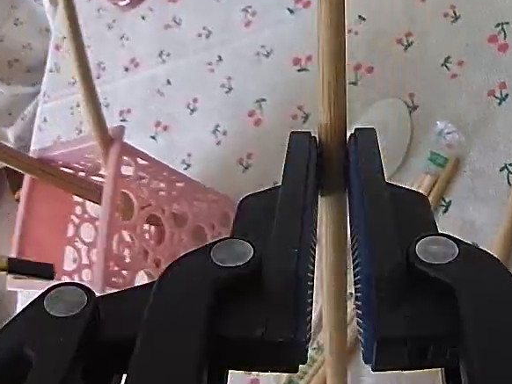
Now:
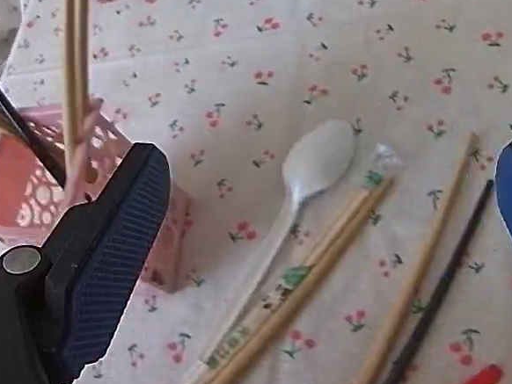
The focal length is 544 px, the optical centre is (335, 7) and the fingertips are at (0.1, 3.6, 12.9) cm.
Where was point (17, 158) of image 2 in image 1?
[52, 200]
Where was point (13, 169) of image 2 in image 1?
[50, 212]
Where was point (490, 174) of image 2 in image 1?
out of view
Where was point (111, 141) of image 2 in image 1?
[142, 167]
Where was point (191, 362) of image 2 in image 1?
out of view
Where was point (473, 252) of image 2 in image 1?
out of view
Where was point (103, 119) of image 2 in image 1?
[128, 145]
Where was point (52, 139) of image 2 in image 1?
[85, 173]
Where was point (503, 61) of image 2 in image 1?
out of view
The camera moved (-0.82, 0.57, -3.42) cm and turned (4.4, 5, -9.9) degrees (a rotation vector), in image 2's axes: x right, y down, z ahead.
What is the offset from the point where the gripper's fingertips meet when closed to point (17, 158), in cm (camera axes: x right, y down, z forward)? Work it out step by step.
Same point in image 1: (52, 200)
Lens distortion: large, but it mostly cancels out here
Without the rotation = (52, 200) rotated by (-4.4, -5, 9.9) degrees = (-56, 199)
Parallax in x = -56 - 17 = -73 px
Pixels from centre = -56 - 335 = -391 px
Depth = (focal length × move right - pixels from centre × move ahead) / parallax = (544 × (-0.82) - (-391) × (-3.42)) / (-73) = (-446.08 - 1337.22) / (-73) = -1783.3 / (-73) = 24.4 cm
Right of the camera ≈ -16.9 cm
Down from the camera ≈ 8.0 cm
From the fingertips = (right, down, depth) - fingertips = (-16.9, 8.0, 24.4) - (0.1, 3.6, 12.9) = (-17.0, 4.4, 11.5) cm
If I closed now, would that point be between the fingertips? no
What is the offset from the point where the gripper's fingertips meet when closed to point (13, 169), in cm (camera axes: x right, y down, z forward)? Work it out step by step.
Same point in image 1: (50, 212)
Lens distortion: large, but it mostly cancels out here
Without the rotation = (50, 212) rotated by (-4.4, -5, 9.9) degrees = (-62, 212)
Parallax in x = -62 - 13 = -75 px
Pixels from centre = -62 - 335 = -397 px
Depth = (focal length × move right - pixels from centre × move ahead) / parallax = (544 × (-0.82) - (-397) × (-3.42)) / (-75) = (-446.08 - 1357.74) / (-75) = -1803.82 / (-75) = 24.1 cm
Right of the camera ≈ -17.0 cm
Down from the camera ≈ 8.5 cm
From the fingertips = (right, down, depth) - fingertips = (-17.0, 8.5, 24.1) - (0.1, 3.6, 12.9) = (-17.1, 4.9, 11.2) cm
If I closed now, would that point be between the fingertips? no
